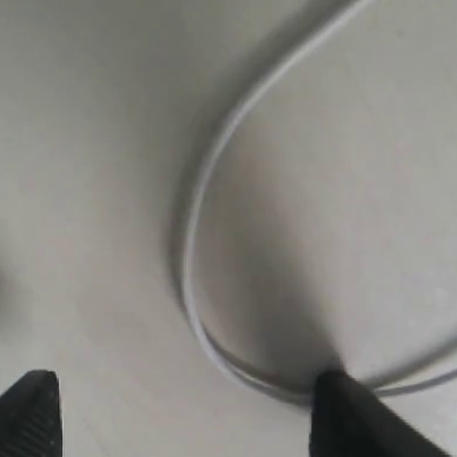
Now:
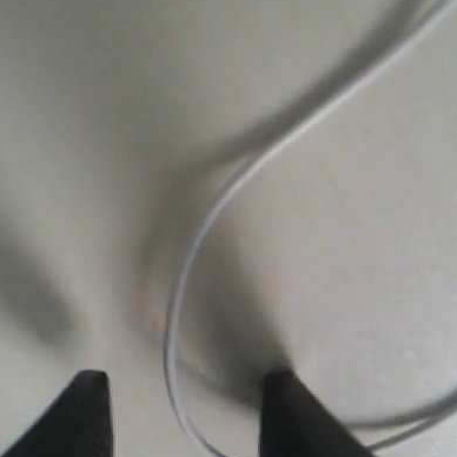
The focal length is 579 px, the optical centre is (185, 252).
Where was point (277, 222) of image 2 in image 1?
[297, 146]
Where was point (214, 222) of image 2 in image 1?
[230, 149]
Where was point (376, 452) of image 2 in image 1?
[404, 405]
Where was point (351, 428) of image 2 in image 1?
[378, 378]
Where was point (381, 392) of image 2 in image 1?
[409, 337]
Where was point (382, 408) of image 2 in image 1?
[410, 354]
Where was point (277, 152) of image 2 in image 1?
[296, 66]
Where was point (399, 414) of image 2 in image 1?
[429, 360]
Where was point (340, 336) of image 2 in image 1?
[365, 274]
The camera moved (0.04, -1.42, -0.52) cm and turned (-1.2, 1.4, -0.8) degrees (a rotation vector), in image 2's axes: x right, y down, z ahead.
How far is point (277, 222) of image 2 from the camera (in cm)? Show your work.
Match in image 1: (297, 146)
Lens distortion: small
Corrected for the turn = (297, 146) rotated by (1.2, -1.4, 0.8) degrees = (284, 135)
Parallax in y = 135 - 222 = -87 px
Pixels from centre = 135 - 252 = -117 px
Depth = (focal length × move down - pixels from centre × move ahead) / parallax = (579 × (-1.42) - (-117) × (-0.52)) / (-87) = (-822.18 - 60.84) / (-87) = -883.02 / (-87) = 10.1 cm
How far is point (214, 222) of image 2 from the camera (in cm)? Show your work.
Match in image 1: (230, 149)
Lens distortion: small
Corrected for the turn = (230, 149) rotated by (1.2, -1.4, 0.8) degrees = (217, 137)
Parallax in y = 137 - 222 = -85 px
Pixels from centre = 137 - 252 = -115 px
Depth = (focal length × move down - pixels from centre × move ahead) / parallax = (579 × (-1.42) - (-115) × (-0.52)) / (-85) = (-822.18 - 59.8) / (-85) = -881.98 / (-85) = 10.4 cm
